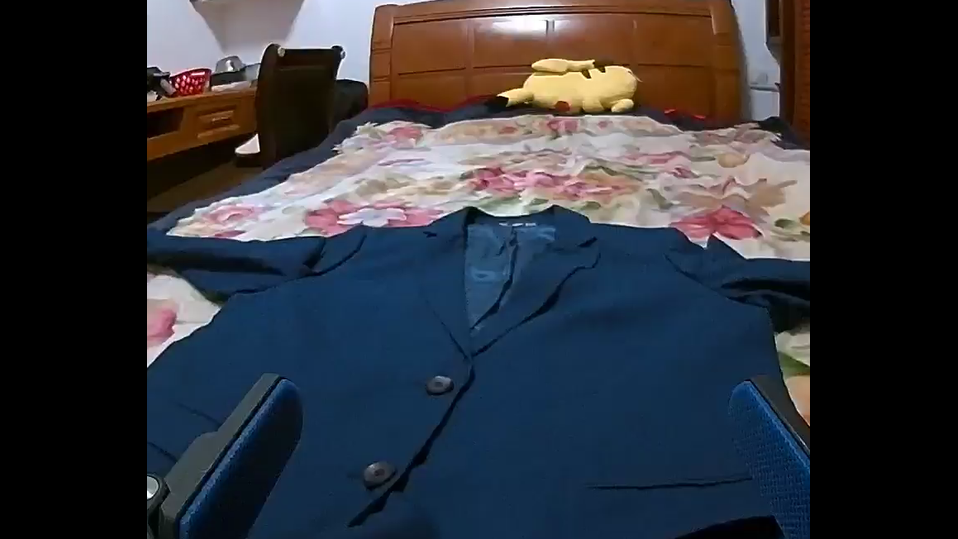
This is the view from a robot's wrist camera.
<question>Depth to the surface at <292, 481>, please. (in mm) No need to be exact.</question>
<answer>The surface at <292, 481> sits about 220 millimeters away.</answer>
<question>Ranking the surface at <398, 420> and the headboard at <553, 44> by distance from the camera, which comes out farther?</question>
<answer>That would be the headboard at <553, 44>.</answer>
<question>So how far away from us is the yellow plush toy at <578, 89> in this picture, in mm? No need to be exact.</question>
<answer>Close to 1541 millimeters.</answer>
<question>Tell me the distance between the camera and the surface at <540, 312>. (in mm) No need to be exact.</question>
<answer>I'd say 367 millimeters.</answer>
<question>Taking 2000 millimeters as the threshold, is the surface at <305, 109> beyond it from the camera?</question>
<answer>no</answer>
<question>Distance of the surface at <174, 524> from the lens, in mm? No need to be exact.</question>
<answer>Estimated at 58 millimeters.</answer>
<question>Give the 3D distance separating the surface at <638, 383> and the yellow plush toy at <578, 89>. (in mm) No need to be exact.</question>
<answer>My estimate is 1441 millimeters.</answer>
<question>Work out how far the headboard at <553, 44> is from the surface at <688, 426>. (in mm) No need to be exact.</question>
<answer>About 1696 millimeters apart.</answer>
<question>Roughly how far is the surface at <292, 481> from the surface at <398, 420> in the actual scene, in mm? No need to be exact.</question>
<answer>About 66 millimeters.</answer>
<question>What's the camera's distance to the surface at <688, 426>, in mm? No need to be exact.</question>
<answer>Close to 223 millimeters.</answer>
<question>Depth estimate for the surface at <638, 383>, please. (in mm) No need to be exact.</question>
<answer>It's about 266 millimeters away.</answer>
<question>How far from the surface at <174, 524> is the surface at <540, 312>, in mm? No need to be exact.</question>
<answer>About 322 millimeters.</answer>
